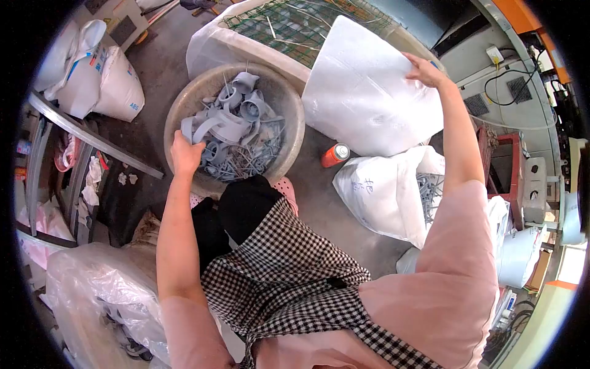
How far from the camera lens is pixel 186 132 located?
13.59 inches

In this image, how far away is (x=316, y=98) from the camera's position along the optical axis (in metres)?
0.627

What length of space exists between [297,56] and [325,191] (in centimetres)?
61.3

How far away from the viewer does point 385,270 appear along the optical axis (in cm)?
92.6

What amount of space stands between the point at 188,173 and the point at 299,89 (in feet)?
1.673

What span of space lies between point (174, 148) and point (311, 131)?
0.624m

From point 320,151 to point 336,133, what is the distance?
4.50 inches

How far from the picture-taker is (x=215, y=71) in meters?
0.612

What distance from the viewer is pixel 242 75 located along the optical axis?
63.9cm

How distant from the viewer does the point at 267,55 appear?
55.5 centimetres

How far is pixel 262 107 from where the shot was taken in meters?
0.672

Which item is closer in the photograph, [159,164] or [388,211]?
[388,211]

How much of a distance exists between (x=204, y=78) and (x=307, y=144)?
550 mm

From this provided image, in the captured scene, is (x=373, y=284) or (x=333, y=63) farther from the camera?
(x=333, y=63)

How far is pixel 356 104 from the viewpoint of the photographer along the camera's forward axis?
546mm

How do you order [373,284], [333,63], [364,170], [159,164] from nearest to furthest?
[373,284], [333,63], [364,170], [159,164]

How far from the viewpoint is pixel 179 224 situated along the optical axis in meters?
0.265

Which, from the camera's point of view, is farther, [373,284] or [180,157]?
[180,157]

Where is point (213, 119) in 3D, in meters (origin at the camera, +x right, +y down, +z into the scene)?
(-0.205, -0.161, 0.371)

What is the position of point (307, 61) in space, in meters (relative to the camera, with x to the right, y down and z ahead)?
(0.014, -0.511, 0.619)

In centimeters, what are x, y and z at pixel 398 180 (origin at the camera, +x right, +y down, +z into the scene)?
(23.1, -2.6, 42.1)

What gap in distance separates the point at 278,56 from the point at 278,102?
0.224 metres

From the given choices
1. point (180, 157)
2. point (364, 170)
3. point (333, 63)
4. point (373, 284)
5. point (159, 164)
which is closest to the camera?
point (373, 284)
